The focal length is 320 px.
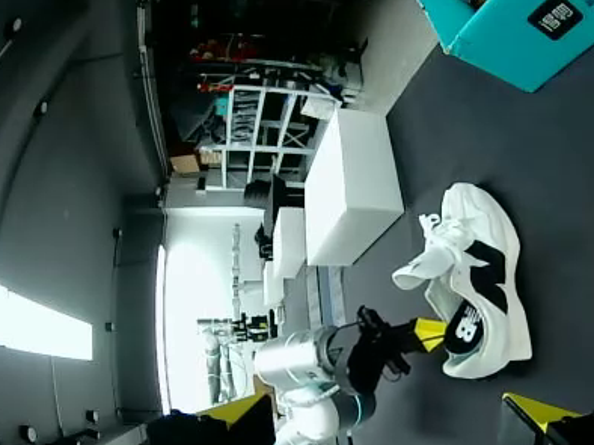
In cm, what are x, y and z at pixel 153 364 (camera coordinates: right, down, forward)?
(-238.9, 199.2, 425.0)

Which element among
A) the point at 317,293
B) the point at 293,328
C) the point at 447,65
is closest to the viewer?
the point at 447,65

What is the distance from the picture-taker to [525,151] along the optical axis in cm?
34.9

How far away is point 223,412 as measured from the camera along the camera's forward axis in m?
0.080

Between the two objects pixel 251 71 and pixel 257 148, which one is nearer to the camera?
pixel 251 71

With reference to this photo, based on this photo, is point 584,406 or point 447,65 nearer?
point 584,406

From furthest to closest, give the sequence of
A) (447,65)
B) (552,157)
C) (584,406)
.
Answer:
(447,65) > (552,157) > (584,406)

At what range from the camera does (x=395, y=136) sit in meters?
0.750

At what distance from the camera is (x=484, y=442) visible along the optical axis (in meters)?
0.348

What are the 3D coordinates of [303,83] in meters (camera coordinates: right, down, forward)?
(-0.012, -1.610, 3.456)

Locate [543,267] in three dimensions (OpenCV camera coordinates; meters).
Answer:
(0.304, 0.046, 0.305)

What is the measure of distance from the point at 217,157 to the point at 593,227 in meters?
5.089

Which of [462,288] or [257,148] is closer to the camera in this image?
[462,288]

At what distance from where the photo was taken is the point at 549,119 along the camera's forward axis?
0.306m

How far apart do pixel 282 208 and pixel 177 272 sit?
3.654 meters

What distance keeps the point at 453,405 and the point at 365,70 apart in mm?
3447

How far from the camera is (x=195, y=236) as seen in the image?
16.756 feet

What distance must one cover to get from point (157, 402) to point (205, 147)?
3.736 m

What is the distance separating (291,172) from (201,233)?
176.0cm

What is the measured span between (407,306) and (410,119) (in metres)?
0.432

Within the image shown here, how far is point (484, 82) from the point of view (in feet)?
1.437

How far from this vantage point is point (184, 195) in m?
5.373

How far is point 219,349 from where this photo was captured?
1.735 m
